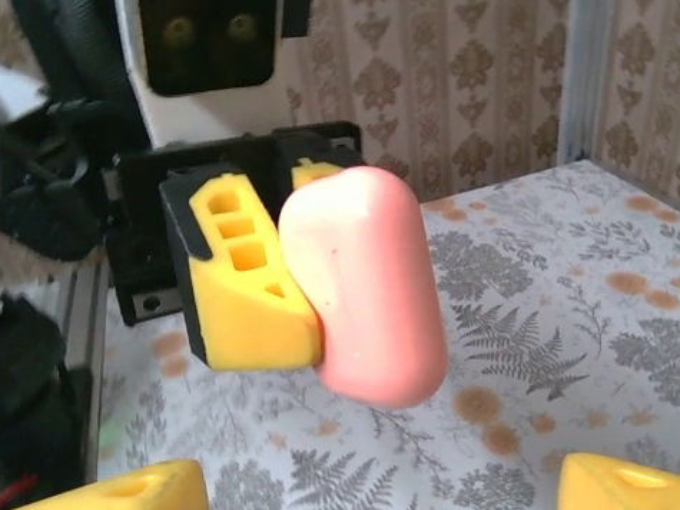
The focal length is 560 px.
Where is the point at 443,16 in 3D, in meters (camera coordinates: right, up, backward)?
(0.138, 0.317, -0.743)

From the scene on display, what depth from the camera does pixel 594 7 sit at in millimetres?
770

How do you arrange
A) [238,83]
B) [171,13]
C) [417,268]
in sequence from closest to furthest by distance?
[417,268] < [171,13] < [238,83]

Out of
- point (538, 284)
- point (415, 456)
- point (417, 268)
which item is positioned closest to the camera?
point (417, 268)

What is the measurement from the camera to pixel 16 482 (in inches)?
18.19

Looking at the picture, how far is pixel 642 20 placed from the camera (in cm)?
72.1

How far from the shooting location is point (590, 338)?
520 mm

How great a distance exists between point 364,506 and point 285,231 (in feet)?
1.084

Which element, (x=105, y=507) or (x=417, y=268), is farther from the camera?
(x=417, y=268)

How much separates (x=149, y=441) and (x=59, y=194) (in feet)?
0.983

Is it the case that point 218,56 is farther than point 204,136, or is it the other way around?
point 204,136

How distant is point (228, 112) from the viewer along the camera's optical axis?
0.664ft

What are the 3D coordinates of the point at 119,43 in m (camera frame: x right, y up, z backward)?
(-0.089, 0.085, -0.232)

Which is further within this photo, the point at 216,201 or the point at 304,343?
the point at 216,201

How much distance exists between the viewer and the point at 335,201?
0.421ft

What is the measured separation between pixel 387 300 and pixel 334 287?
0.051 ft

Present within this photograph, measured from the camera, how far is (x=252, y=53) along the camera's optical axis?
0.180 meters

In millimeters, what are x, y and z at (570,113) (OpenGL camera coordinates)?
(362, 221, -860)

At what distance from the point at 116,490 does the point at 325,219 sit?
7.1cm

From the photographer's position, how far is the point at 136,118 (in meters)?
0.248

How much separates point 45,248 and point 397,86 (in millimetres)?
579

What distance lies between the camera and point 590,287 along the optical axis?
583mm
